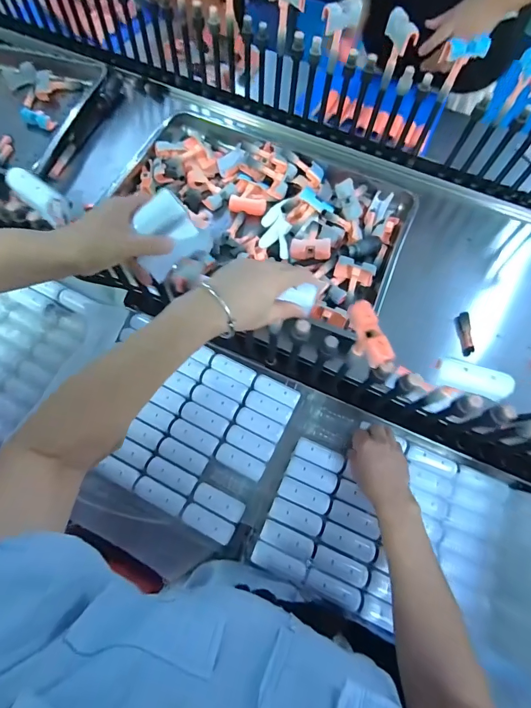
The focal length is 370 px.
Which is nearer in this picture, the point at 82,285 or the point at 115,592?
the point at 115,592

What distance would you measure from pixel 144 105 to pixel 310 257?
755 millimetres

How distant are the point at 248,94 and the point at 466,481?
945 millimetres

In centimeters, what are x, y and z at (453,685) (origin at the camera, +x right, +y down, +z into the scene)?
(16.1, 28.5, 31.6)

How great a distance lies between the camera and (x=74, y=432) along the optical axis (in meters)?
0.313

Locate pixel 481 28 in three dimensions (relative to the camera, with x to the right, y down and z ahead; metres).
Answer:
(0.428, -0.647, 0.731)

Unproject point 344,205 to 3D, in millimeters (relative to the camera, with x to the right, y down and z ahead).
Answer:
(159, -301, 744)

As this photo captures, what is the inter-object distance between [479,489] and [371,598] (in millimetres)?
222

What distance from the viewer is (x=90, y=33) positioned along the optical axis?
36.02 inches

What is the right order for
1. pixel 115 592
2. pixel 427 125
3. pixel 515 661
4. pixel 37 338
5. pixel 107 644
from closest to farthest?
pixel 107 644 → pixel 115 592 → pixel 515 661 → pixel 37 338 → pixel 427 125

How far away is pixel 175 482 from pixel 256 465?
12.0 cm

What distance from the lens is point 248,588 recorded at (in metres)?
0.453

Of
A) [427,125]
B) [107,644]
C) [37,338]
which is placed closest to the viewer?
[107,644]

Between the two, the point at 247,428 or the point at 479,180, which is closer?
the point at 247,428

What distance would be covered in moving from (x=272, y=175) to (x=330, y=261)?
244mm

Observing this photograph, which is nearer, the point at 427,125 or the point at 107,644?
the point at 107,644

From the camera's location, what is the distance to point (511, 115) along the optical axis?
69.1 cm

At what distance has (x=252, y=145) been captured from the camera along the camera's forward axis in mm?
841

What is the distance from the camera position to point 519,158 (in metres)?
0.757

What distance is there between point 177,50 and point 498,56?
0.776 m

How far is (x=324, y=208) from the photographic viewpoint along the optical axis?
2.390 feet

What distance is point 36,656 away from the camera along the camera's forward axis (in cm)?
20.7

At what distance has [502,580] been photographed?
0.505m
